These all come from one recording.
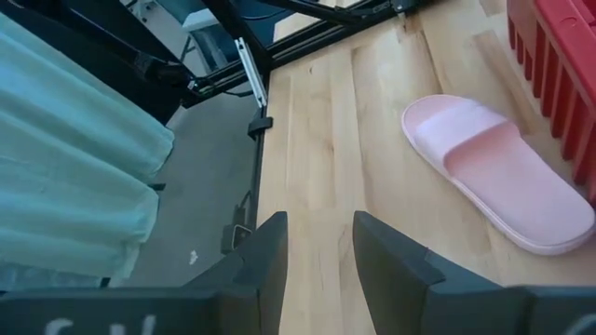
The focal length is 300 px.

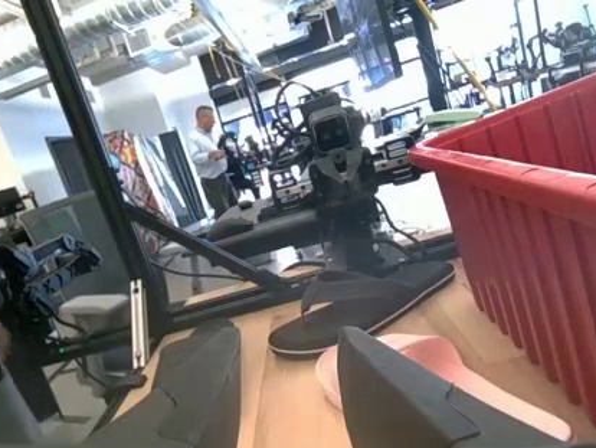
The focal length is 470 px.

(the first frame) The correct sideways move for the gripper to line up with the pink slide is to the right.
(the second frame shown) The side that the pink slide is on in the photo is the right.
